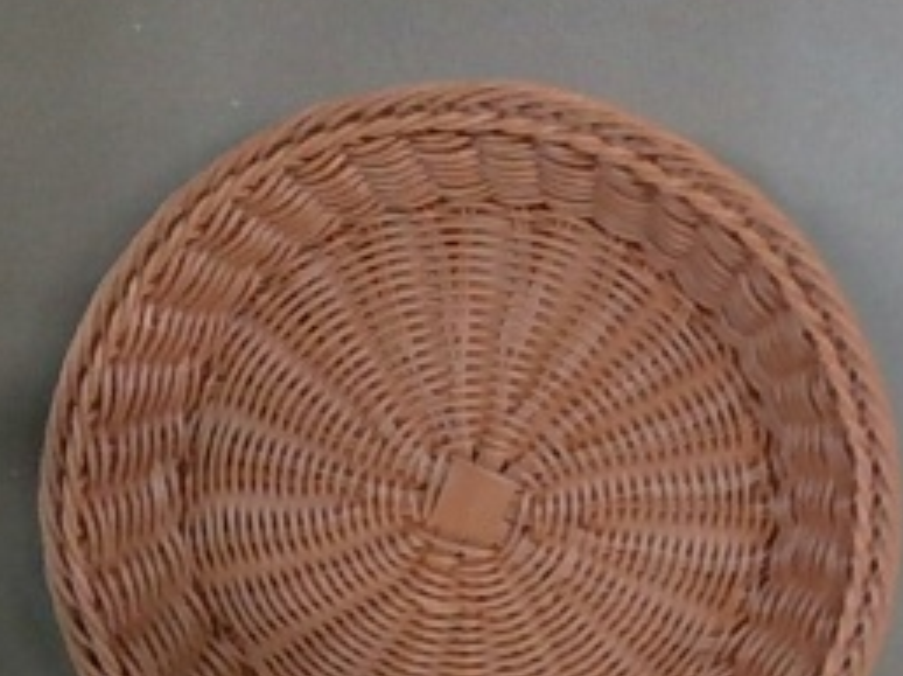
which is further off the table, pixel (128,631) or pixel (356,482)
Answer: pixel (128,631)
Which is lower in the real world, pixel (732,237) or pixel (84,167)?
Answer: pixel (84,167)
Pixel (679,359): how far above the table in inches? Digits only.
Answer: 0.6
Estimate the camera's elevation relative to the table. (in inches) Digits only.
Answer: 20.0
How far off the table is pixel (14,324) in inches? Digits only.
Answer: 0.0
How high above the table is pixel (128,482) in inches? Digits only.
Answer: 1.2
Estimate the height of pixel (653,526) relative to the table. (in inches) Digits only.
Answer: 0.6
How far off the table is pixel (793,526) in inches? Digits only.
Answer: 0.9
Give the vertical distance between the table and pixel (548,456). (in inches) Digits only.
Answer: 0.7
